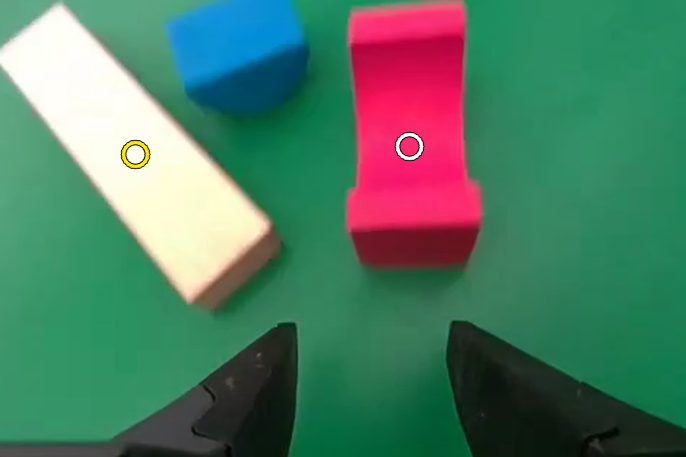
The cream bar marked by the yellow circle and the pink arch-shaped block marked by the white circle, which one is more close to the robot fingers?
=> The pink arch-shaped block.
